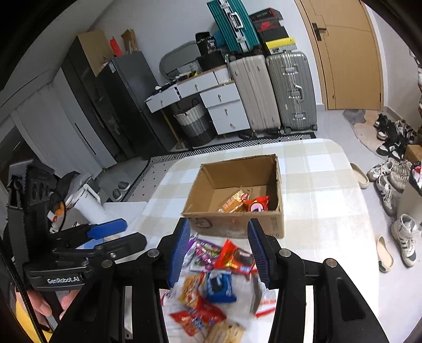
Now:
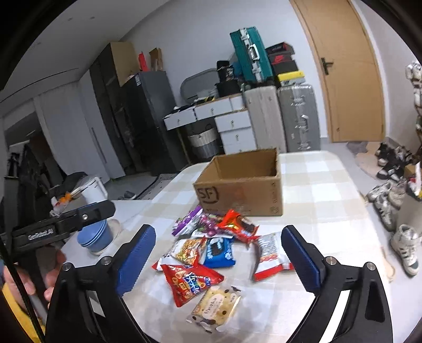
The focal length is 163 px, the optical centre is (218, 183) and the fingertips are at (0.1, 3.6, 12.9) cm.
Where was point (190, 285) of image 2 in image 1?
[197, 326]
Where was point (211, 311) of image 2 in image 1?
out of view
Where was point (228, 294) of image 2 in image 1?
[231, 329]
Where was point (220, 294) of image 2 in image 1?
[225, 329]
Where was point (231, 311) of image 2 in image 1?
out of view
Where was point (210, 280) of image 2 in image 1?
[214, 319]
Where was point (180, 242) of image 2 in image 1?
[180, 281]
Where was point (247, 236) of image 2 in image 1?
[246, 272]
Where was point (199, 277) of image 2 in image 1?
[204, 319]
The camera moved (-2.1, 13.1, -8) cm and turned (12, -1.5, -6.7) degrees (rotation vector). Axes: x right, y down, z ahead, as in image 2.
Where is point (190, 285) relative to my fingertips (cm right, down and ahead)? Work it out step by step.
Match in image 1: (197, 326)
Lens distortion: too large to triangulate
Depth by eye ≈ 24.3 cm
Right of the camera ≈ -4.9 cm
Down from the camera ≈ 18.1 cm
Offset = (right, down, depth) − fingertips = (-4.9, 18.1, 24.3) − (0.1, 3.6, 12.9) = (-5.0, 14.5, 11.4) cm
Is that point where the fingertips would close? no
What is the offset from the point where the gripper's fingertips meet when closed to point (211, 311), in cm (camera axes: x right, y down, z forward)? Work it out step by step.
Match in image 1: out of view, so can't triangulate
Depth by eye ≈ 21.0 cm
Right of the camera ≈ -1.2 cm
Down from the camera ≈ 21.5 cm
Offset = (right, down, depth) − fingertips = (-1.2, 21.5, 21.0) − (0.1, 3.6, 12.9) = (-1.3, 17.9, 8.1) cm
Is that point where the fingertips would close? no
